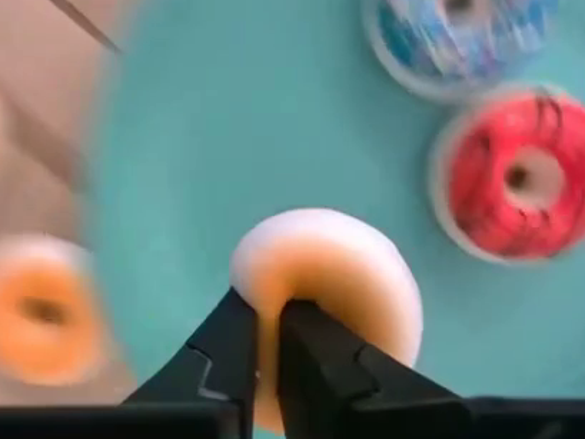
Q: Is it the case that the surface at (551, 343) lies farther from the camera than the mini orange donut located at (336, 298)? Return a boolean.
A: True
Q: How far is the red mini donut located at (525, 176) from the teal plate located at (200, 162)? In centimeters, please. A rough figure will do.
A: Measured in 3D, the distance from the red mini donut located at (525, 176) to the teal plate located at (200, 162) is 10cm.
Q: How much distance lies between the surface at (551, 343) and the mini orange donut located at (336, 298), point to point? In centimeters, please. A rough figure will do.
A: The surface at (551, 343) and the mini orange donut located at (336, 298) sit about 11cm from each other.
